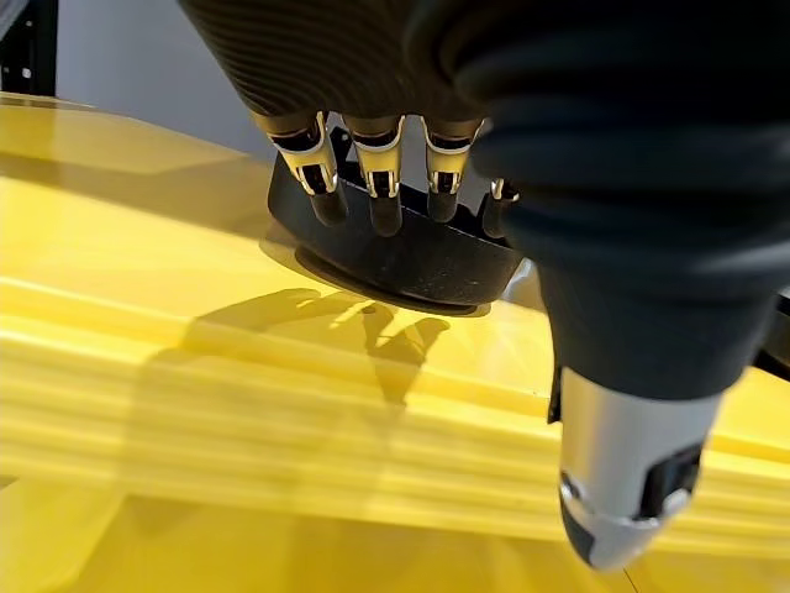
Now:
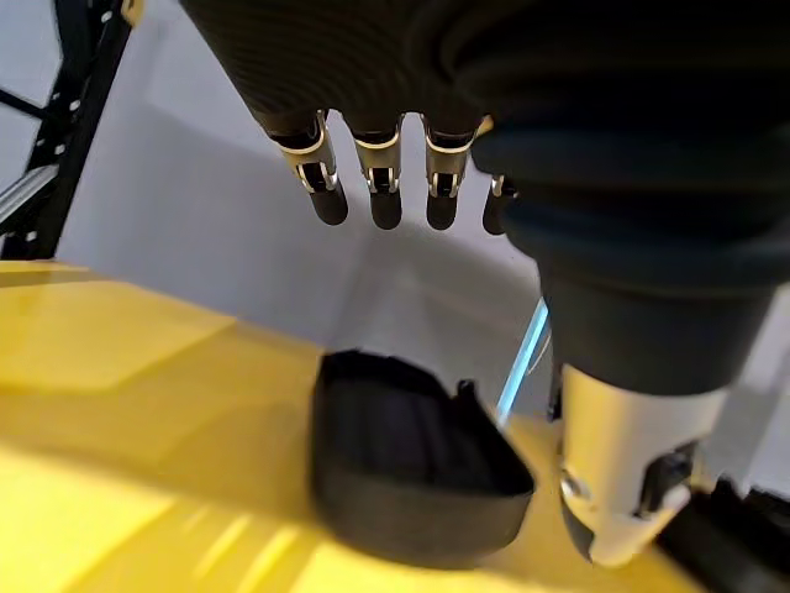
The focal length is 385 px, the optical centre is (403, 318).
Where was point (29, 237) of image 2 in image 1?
[25, 74]
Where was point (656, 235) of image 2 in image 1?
on the gripper
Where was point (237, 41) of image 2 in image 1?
on the gripper
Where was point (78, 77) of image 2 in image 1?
out of view
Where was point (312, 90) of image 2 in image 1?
on the gripper
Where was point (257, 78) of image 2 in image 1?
on the gripper
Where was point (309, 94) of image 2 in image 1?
on the gripper
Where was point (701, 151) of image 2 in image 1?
on the gripper
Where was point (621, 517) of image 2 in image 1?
on the gripper
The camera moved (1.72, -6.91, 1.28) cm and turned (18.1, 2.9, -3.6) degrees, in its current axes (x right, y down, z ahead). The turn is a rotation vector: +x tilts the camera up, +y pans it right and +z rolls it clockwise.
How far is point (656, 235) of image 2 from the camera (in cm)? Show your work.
Match in image 1: it moves with the camera, so can't triangulate
Depth ~ 4.3 cm
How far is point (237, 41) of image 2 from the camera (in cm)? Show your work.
Match in image 1: it moves with the camera, so can't triangulate
Depth ~ 7.4 cm
